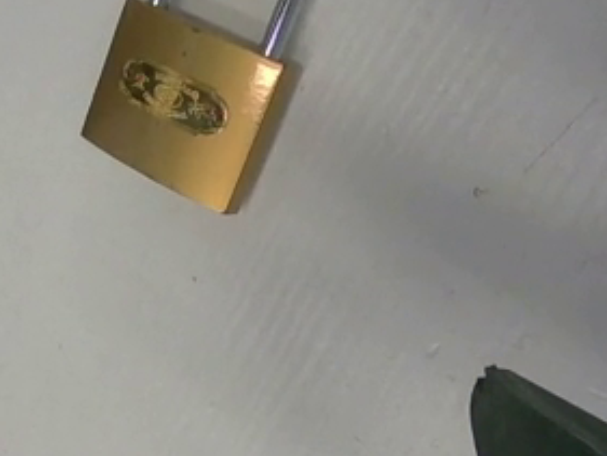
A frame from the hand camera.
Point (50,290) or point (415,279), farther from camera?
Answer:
point (50,290)
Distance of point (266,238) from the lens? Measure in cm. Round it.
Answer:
25
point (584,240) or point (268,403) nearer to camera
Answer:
point (584,240)
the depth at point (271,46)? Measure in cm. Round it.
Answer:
24
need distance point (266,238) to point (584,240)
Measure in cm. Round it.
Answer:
9
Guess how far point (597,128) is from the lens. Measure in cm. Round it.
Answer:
21
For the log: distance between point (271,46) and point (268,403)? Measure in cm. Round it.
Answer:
10
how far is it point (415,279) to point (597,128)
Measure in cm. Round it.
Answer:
6
